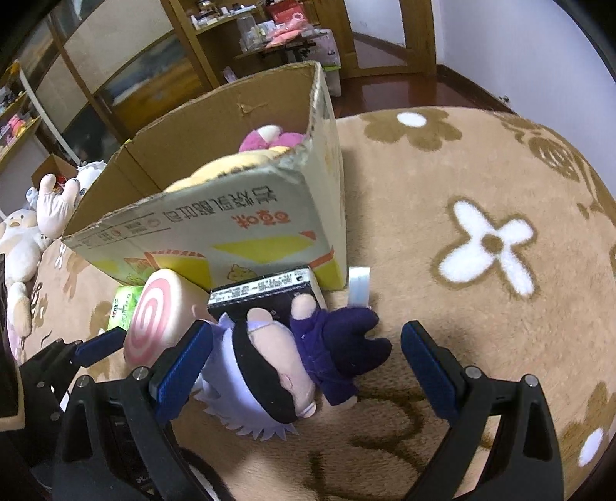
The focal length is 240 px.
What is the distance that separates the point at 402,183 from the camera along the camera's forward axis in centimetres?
19.1

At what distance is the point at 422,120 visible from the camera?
226 mm

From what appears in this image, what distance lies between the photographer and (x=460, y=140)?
0.197 m

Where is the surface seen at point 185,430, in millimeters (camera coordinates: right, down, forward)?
(-96, 137, 131)

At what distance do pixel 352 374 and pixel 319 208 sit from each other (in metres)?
0.086

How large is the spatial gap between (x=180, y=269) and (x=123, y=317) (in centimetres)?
9.4

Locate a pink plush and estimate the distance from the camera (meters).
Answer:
(266,137), 0.177 meters

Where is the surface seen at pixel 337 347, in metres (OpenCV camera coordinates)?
(0.015, 0.045, 0.112)

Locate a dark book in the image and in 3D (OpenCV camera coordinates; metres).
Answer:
(266, 292), at (-0.021, 0.019, 0.123)

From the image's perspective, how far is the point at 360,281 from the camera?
0.379 ft

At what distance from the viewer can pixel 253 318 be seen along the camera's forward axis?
11.7cm

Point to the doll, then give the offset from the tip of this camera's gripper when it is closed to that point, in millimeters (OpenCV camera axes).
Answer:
(285, 365), offset (-12, 18, -20)

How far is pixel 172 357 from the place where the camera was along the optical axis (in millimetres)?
74

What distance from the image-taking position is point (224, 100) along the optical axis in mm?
171

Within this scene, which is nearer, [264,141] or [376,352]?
[376,352]

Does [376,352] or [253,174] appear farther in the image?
[376,352]

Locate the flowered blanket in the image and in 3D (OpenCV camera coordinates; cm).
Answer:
(481, 347), at (10.9, 5.7, 11.2)

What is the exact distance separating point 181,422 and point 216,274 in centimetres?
12.8

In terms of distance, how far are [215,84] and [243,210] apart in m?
1.211

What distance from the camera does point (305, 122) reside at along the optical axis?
187mm

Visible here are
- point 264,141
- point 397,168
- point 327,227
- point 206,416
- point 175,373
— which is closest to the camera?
point 175,373
